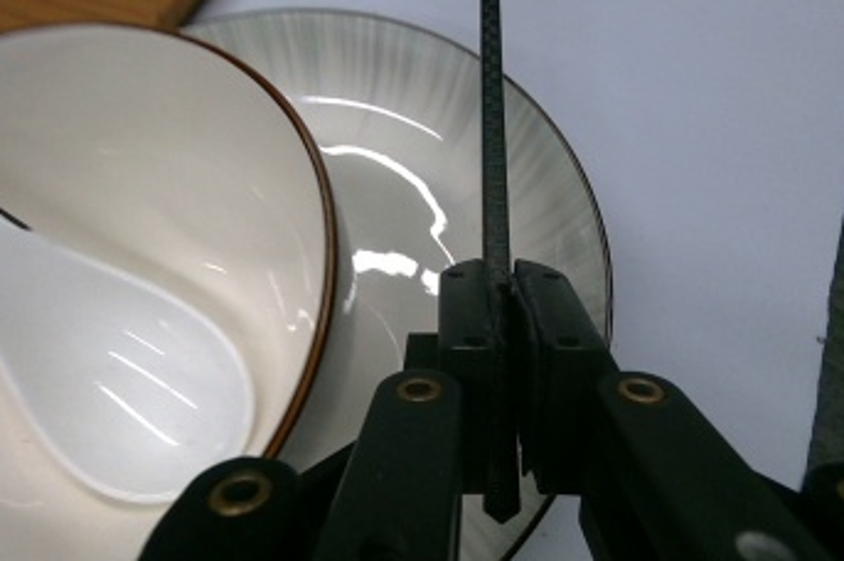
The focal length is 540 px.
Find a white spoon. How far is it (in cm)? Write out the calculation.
Position in the image: (121, 365)
Opposite edges: (27, 411), (108, 267)
Size in the image = √((108 − 27)² + (411 − 267)²) = 165 px
Physical size ≈ 3.5 cm
Depth = focal length × physical size ÷ size in the image = 540 × 3.5 ÷ 165 = 11.5 cm
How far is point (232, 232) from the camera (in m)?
0.14
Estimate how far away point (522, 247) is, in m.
0.15
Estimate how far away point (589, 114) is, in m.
0.18
